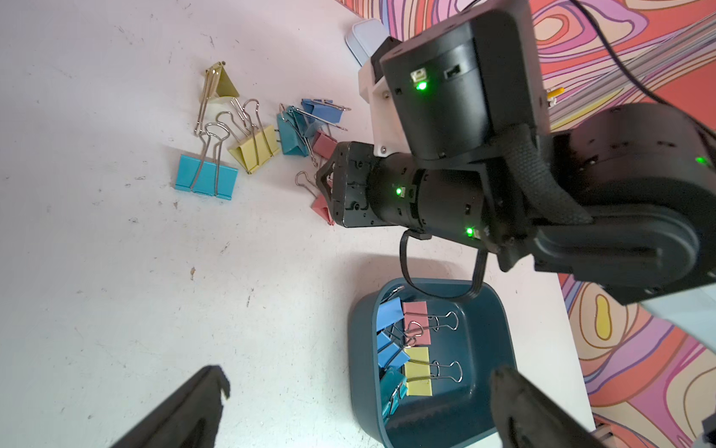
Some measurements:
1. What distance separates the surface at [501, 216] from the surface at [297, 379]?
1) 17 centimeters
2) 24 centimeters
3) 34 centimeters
2)
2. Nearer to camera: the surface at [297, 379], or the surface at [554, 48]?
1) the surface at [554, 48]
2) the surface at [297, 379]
2)
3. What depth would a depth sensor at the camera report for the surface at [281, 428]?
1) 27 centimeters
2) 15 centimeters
1)
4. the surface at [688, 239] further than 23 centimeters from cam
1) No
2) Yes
1)
